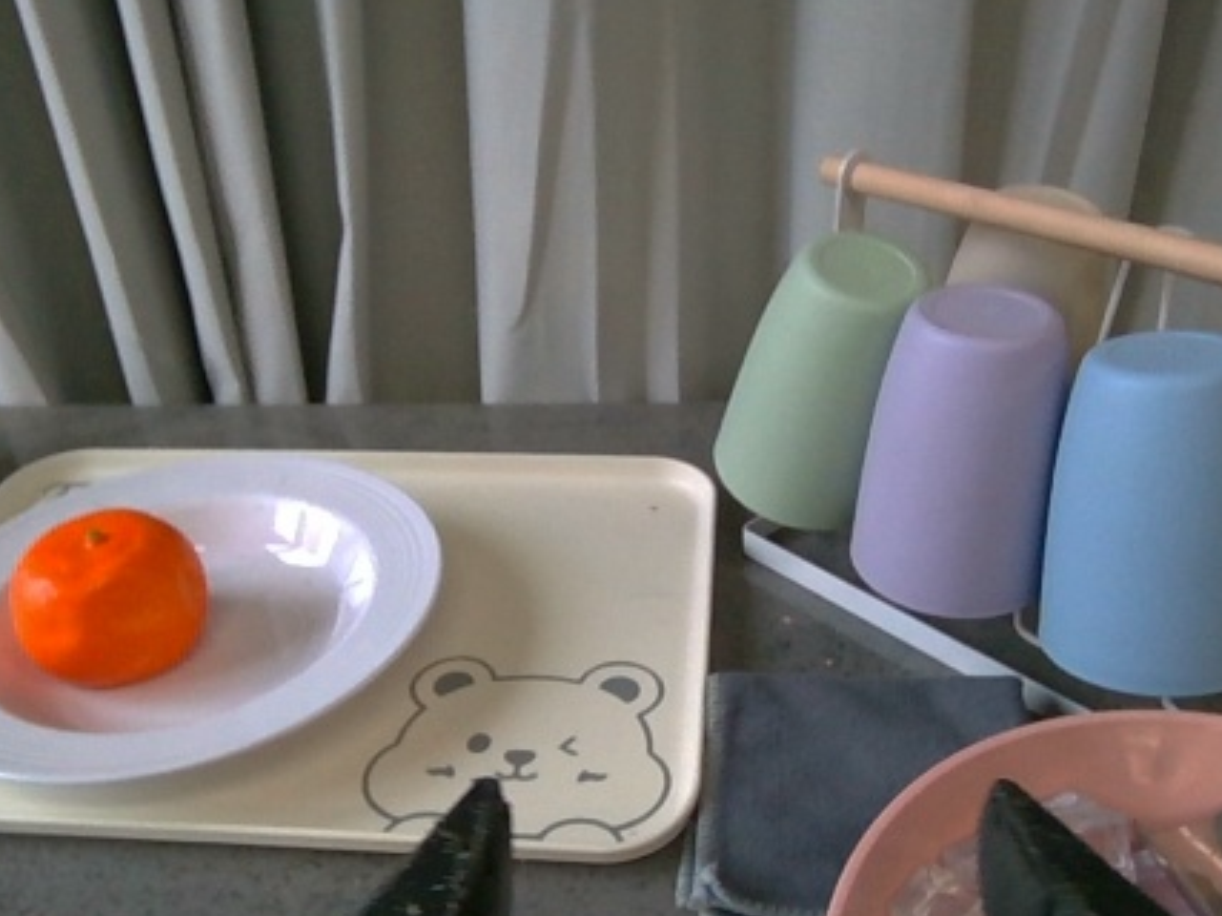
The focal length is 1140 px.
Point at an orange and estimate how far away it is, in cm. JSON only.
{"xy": [110, 593], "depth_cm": 44.4}
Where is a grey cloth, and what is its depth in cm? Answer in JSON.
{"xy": [808, 751], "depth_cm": 41.5}
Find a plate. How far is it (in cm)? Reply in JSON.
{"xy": [319, 556], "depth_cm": 53.8}
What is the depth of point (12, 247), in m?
0.668
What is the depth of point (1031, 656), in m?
0.465
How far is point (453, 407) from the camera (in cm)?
69.3
